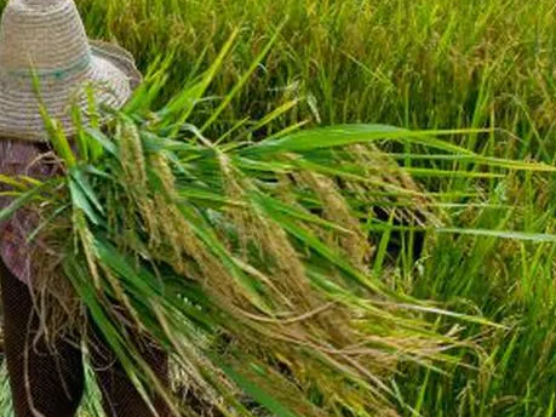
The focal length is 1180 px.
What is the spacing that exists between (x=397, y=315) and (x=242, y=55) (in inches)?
61.9

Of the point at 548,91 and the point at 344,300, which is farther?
the point at 548,91

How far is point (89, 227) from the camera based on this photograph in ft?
4.16

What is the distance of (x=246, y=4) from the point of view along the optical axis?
2.92 m

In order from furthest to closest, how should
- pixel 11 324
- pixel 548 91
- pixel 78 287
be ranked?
pixel 548 91 → pixel 11 324 → pixel 78 287

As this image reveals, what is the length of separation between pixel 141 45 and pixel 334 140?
1.59m

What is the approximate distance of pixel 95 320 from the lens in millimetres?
1363

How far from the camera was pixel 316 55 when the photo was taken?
107 inches

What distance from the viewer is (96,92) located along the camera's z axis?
144 centimetres

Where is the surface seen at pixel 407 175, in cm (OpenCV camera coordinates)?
(15, -4, 137)

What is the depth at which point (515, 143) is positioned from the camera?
2.46 m

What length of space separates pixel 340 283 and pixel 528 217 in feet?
2.00

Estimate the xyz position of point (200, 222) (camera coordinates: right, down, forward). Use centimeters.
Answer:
(-8, 1, 124)

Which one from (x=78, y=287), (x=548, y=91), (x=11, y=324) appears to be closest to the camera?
(x=78, y=287)

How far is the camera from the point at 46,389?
4.96 ft

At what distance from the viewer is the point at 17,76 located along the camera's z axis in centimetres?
139

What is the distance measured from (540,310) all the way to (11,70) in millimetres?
790

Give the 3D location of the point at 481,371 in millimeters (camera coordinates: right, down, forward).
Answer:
(263, 213, 1579)

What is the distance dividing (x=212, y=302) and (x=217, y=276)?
0.05m

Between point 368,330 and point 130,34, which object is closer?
point 368,330

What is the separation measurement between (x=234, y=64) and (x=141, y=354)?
1.56 metres

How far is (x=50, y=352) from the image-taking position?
147 centimetres

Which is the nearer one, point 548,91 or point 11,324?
point 11,324
